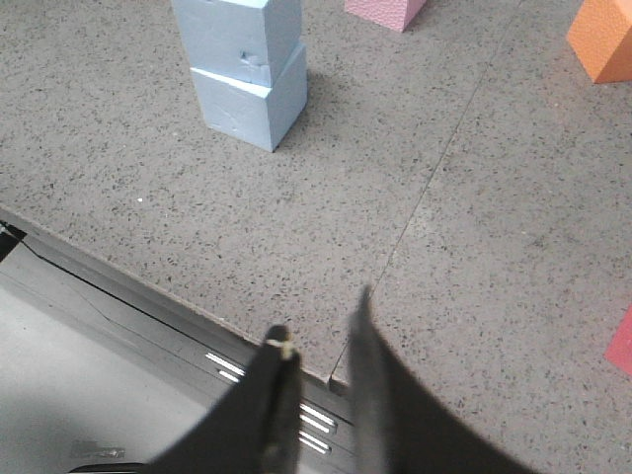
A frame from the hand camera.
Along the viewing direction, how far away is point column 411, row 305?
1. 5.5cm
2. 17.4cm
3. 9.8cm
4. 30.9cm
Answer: 4
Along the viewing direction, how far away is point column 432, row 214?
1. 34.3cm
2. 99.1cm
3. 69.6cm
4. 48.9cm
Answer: 1
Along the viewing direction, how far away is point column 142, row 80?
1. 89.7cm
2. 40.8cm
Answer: 2
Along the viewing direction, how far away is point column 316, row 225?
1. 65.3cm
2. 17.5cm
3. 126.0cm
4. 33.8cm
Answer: 4
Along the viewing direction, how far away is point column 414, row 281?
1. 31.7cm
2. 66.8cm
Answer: 1
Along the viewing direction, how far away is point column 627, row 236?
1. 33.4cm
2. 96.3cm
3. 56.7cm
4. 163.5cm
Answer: 1
